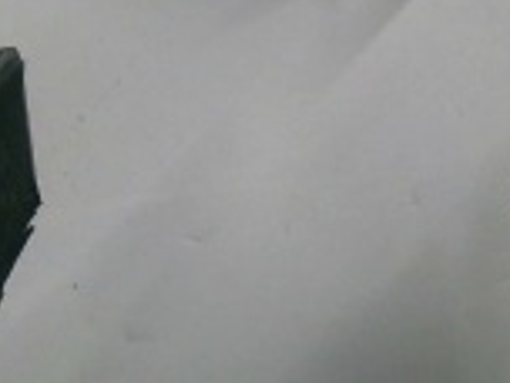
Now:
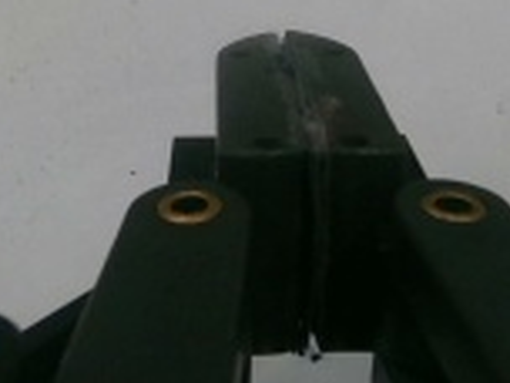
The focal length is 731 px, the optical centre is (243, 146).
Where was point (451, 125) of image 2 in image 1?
[370, 219]
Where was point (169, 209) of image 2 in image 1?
on the gripper
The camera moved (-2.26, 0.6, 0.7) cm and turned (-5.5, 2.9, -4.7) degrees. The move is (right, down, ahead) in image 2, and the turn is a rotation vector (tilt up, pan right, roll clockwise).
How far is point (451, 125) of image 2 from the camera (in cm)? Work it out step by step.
Same point in image 1: (370, 219)
Lens distortion: small
With the camera's turn undone = (370, 219) rotated by (5.5, -2.9, 4.7) degrees = (328, 157)
Shift in x = 328 − 451 = -123 px
Pixels from centre = 328 − 243 = 85 px
Depth = (focal length × move right − pixels from centre × move ahead) ÷ shift = (731 × (-2.26) − 85 × 0.7) ÷ (-123) = (-1652.06 − 59.5) ÷ (-123) = -1711.56 ÷ (-123) = 13.9 cm
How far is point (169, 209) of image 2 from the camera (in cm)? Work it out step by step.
Same point in image 1: it moves with the camera, so can't triangulate
Depth ≈ 8.1 cm
